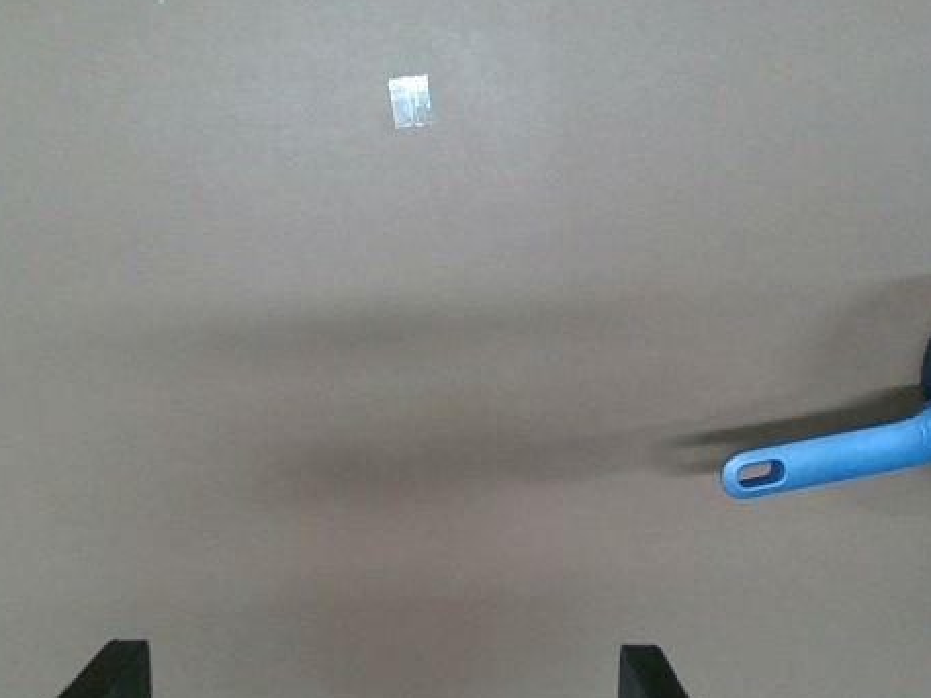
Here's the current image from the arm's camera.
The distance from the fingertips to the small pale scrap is 0.400 meters.
